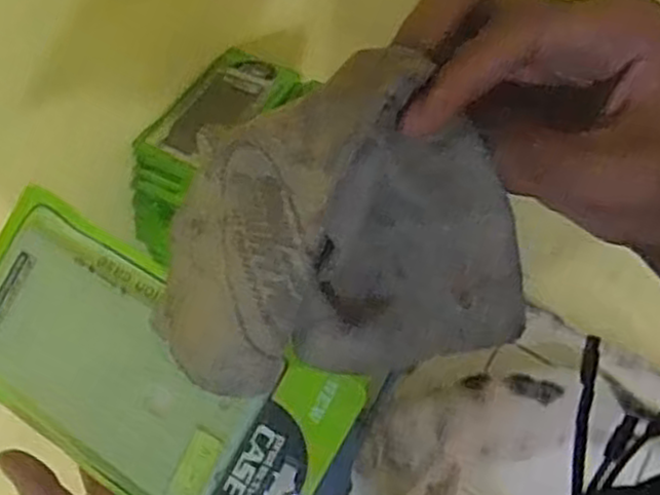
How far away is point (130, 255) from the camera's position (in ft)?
1.252

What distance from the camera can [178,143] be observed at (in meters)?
0.900

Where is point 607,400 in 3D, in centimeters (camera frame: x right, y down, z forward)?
(49.7, 27.8, 155.6)

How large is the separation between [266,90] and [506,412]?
819mm

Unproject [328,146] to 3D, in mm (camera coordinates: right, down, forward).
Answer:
(-1, -31, 241)

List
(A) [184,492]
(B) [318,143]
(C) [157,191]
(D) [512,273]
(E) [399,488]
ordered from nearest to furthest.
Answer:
(B) [318,143]
(D) [512,273]
(A) [184,492]
(C) [157,191]
(E) [399,488]

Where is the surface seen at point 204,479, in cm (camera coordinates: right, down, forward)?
(-5.9, 10.7, 35.9)

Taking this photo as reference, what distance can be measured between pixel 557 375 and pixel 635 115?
4.338 feet

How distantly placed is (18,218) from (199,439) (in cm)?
15.7

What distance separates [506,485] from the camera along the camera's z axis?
1467mm

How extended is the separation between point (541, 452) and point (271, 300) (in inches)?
51.86

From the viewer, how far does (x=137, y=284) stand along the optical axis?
0.381 meters

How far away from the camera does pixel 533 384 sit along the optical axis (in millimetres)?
1514

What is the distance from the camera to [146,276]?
15.06 inches

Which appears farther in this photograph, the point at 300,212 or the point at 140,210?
the point at 140,210

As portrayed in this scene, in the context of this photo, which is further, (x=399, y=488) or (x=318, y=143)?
(x=399, y=488)

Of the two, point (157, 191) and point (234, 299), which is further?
point (157, 191)

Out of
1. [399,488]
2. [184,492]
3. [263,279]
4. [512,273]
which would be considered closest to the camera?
[263,279]

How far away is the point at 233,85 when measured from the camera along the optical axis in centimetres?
97.8

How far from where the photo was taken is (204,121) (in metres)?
0.914

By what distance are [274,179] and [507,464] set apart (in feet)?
4.347

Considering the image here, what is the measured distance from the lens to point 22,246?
0.394 meters

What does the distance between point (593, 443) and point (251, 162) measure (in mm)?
1393
